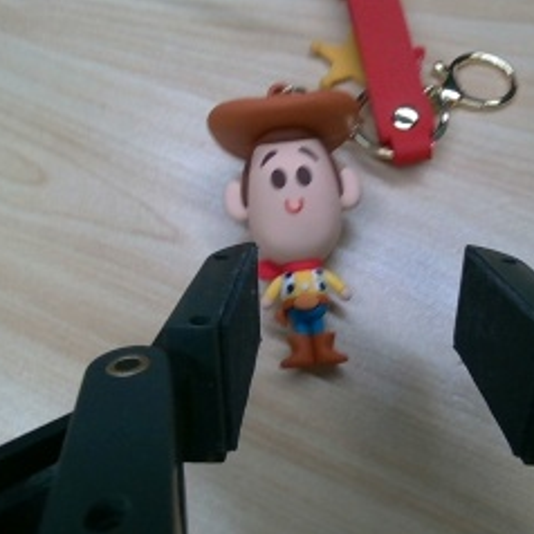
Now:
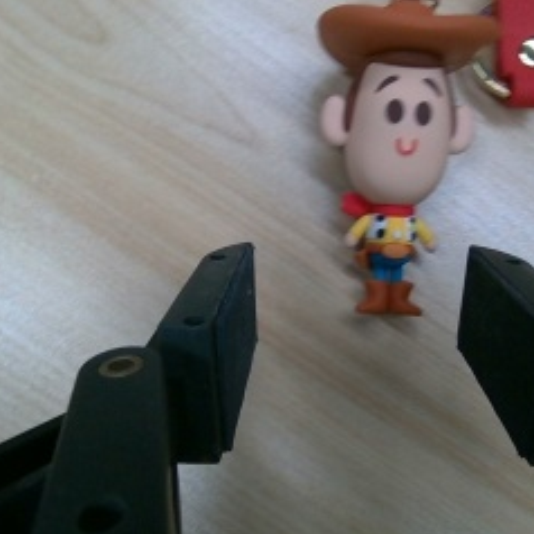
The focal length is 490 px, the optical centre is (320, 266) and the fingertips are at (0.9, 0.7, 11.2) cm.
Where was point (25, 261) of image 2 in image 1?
out of view
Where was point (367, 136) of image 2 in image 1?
[260, 205]
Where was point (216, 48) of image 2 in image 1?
[138, 169]
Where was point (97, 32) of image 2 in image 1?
[37, 175]
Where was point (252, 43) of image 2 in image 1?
[168, 160]
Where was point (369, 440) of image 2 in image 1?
[320, 505]
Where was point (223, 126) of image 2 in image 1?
[147, 229]
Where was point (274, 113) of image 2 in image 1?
[192, 210]
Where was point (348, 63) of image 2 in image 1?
[245, 155]
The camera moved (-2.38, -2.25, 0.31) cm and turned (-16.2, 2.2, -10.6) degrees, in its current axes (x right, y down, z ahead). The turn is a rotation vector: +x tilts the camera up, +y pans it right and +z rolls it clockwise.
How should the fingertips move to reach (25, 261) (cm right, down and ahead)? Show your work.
Match in image 1: out of view, so can't triangulate
Estimated depth ≈ 11.9 cm
Right of the camera = (x − centre x) × depth / focal length = (25 − 320) × 11.9 / 490 = -7.2 cm
Down from the camera = (y − centre y) × depth / focal length = (261 − 266) × 11.9 / 490 = -0.1 cm
Offset = (right, down, depth) − fingertips = (-7.2, -0.1, 11.9) − (0.9, 0.7, 11.2) = (-8.1, -0.8, 0.7) cm
Between the fingers? no
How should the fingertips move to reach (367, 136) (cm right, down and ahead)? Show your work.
Match in image 1: (260, 205)
Lens distortion: small
With the camera's turn undone = (260, 205) rotated by (16.2, -2.2, 10.6) degrees = (262, 42)
Parallax in x = 262 − 367 = -105 px
Pixels from centre = 262 − 320 = -58 px
Depth = (focal length × move right − pixels from centre × move ahead) / parallax = (490 × (-2.38) − (-58) × 0.31) / (-105) = (-1166.2 − (-17.98)) / (-105) = -1148.22 / (-105) = 10.9 cm
Right of the camera = (x − centre x) × depth / focal length = (367 − 320) × 10.9 / 490 = 1.0 cm
Down from the camera = (y − centre y) × depth / focal length = (136 − 266) × 10.9 / 490 = -2.9 cm
Offset = (right, down, depth) − fingertips = (1.0, -2.9, 10.9) − (0.9, 0.7, 11.2) = (0.1, -3.6, -0.3) cm
Between the fingers? no
